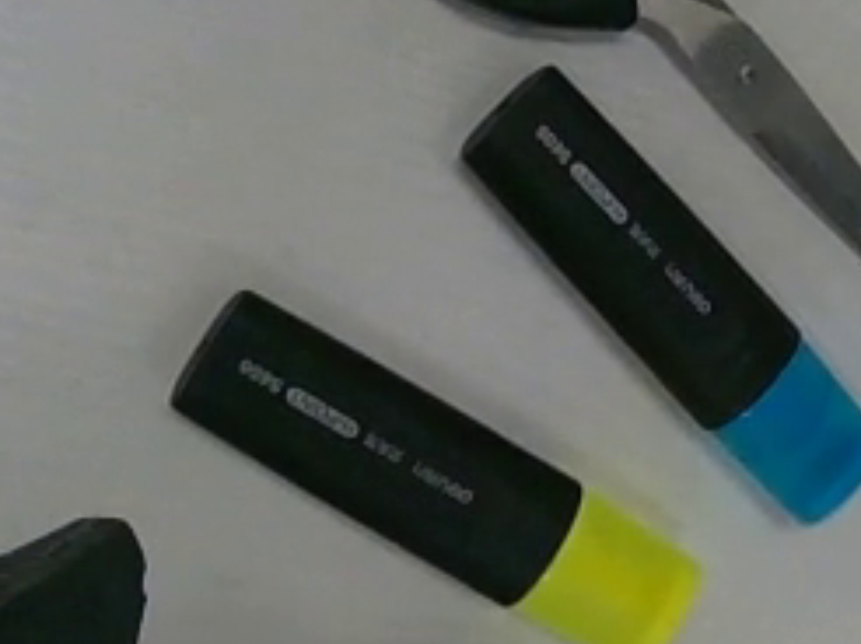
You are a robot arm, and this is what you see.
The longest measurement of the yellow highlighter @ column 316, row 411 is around four inches.
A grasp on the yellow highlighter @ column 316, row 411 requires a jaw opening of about one inch.
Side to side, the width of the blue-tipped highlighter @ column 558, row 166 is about one inch.
